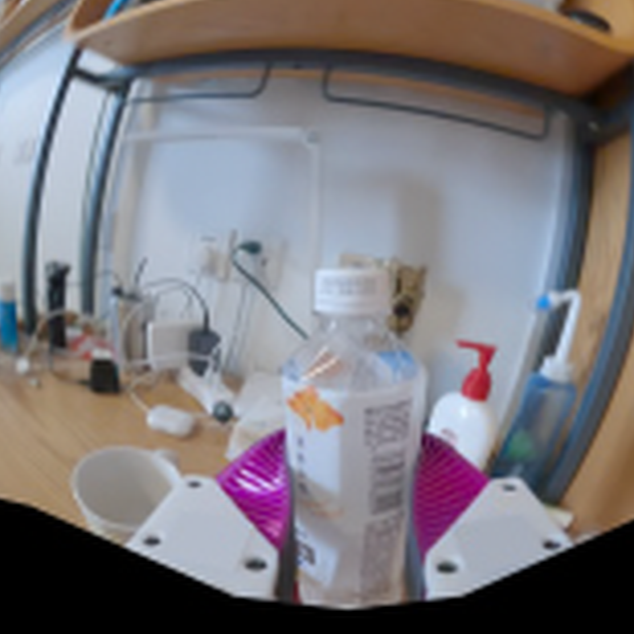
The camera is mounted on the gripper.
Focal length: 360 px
**Distance of the white printed label at 353,443 from the lens? Round it.**
Looks like 10 centimeters.

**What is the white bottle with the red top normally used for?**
It is used for dispensing a liquid, such as soap or lotion, by pressing down on its pump.

**How far does the white printed label at 353,443 sit from the white wall at 300,177? Round it.**
54 centimeters or so.

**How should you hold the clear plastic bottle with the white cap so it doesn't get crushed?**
Grip gently and keep it upright.

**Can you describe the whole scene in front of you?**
A clear plastic bottle with a white cap is between two purple gripper fingers above a wooden desk. Around it are a white mug, a white pump bottle with a red top, a blue bottle with a white spout, and a clutter of cables and plugs. A white wall is behind, and a wooden shelf on a dark metal frame runs overhead.

**Tell me how far into the scene the wooden wall shelf at 361,34 sits, measured from the camera. Round it.**
35 centimeters or so.

**Tell me if point 464,370 is nearer to the camera than 41 centimeters.**
No

